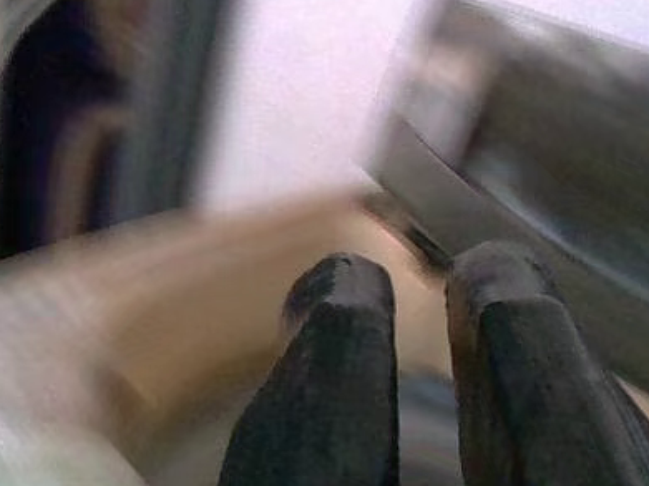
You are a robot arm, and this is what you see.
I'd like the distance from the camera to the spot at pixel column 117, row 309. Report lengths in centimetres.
The spot at pixel column 117, row 309 sits about 34.1 centimetres away.
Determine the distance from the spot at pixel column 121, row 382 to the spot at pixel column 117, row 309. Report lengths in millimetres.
~36 millimetres
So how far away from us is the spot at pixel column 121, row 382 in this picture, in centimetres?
Estimated at 33.1 centimetres.
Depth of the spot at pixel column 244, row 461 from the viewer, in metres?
Close to 0.062 metres.
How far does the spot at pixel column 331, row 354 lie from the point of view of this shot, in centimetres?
It's 6.8 centimetres away.
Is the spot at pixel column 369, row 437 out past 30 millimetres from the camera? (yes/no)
yes
